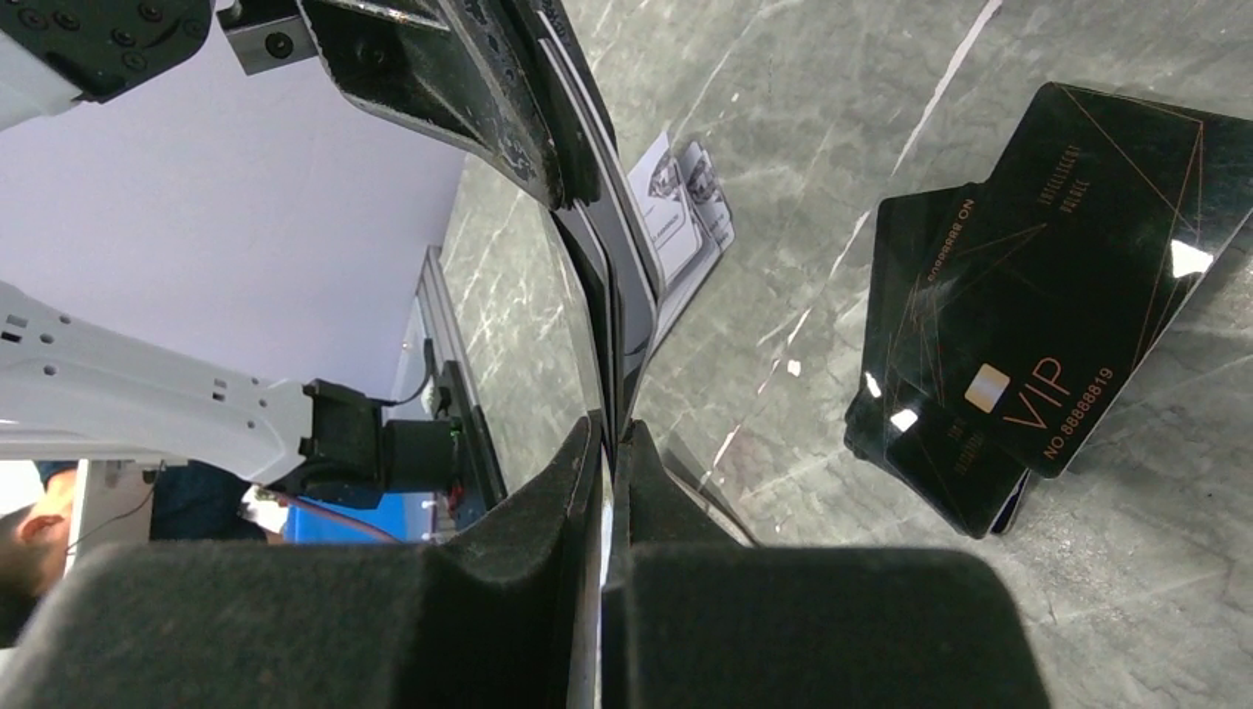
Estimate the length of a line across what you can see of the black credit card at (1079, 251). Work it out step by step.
Physical span ≈ 5.6 cm
Endpoints: (985, 184), (1171, 318)
Span in the image = √((1171 − 985)² + (318 − 184)²) = 229 px
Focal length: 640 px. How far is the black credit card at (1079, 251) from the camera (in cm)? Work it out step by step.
Depth = focal length × physical span / span in the image = 640 × 5.6 / 229 = 15.7 cm
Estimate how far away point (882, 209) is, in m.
0.209
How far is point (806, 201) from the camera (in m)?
0.242
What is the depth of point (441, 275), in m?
0.708
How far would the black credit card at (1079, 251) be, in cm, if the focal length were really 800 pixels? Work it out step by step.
Depth = focal length × physical span / span in the image = 800 × 5.6 / 229 = 19.6 cm
